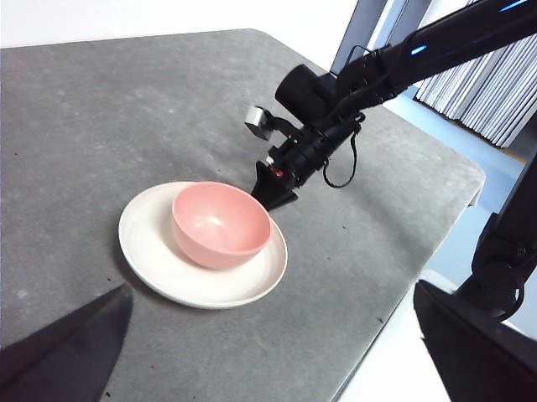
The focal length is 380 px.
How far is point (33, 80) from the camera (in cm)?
64.2
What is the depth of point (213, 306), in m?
0.41
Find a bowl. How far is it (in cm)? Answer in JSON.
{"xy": [222, 226], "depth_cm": 50.3}
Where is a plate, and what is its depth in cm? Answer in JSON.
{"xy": [152, 251], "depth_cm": 45.4}
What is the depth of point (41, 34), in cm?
73.3
